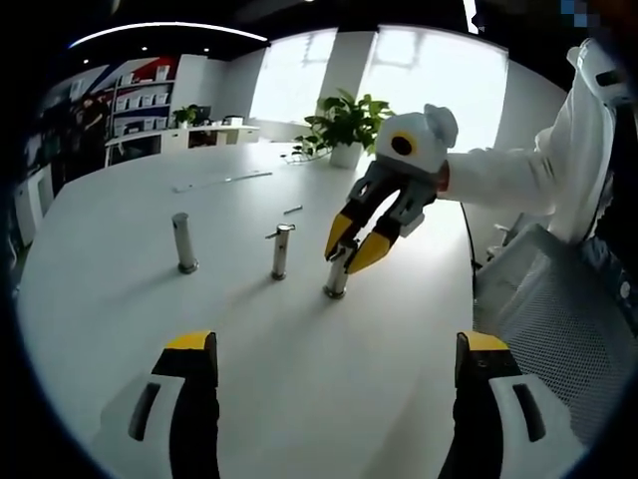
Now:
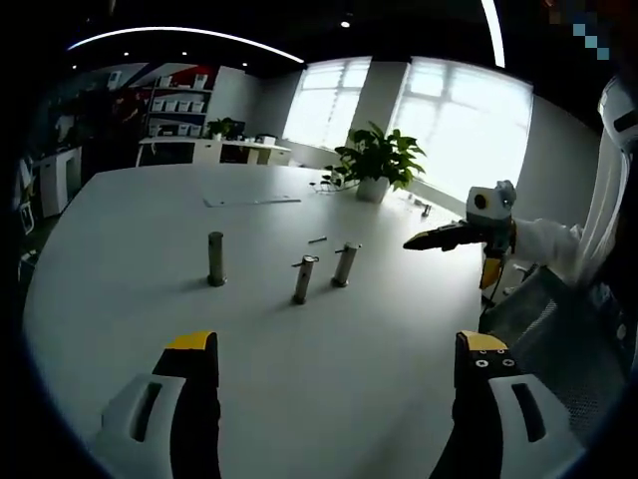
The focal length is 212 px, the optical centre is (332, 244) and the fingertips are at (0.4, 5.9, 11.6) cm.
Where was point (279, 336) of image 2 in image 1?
[261, 319]
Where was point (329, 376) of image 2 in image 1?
[322, 358]
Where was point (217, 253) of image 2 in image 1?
[183, 237]
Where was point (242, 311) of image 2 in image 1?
[218, 296]
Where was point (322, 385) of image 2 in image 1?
[316, 369]
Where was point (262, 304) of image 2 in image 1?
[239, 286]
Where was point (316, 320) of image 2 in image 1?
[299, 296]
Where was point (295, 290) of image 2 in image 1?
[273, 265]
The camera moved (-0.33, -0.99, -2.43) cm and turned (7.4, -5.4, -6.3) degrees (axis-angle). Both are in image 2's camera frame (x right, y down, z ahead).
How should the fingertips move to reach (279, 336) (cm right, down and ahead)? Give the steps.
Same point in image 1: (261, 319)
Lens distortion: small
With the camera's turn undone = (261, 319) rotated by (-7.4, 5.4, 6.3) degrees = (270, 341)
Parallax in x = 270 − 279 = -9 px, too small to triangulate
Depth by eye ≈ 20.0 cm
Right of the camera ≈ -5.5 cm
Down from the camera ≈ 9.6 cm
Offset = (right, down, depth) − fingertips = (-5.5, 9.6, 20.0) − (0.4, 5.9, 11.6) = (-5.9, 3.7, 8.4) cm
Would the fingertips close on that exact spot? no
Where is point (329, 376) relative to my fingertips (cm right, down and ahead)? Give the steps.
Same point in image 1: (322, 358)
Lens distortion: too large to triangulate
Depth by eye ≈ 17.3 cm
Right of the camera ≈ -0.3 cm
Down from the camera ≈ 12.6 cm
Offset = (right, down, depth) − fingertips = (-0.3, 12.6, 17.3) − (0.4, 5.9, 11.6) = (-0.7, 6.7, 5.7) cm
Would the fingertips close on that exact spot? no
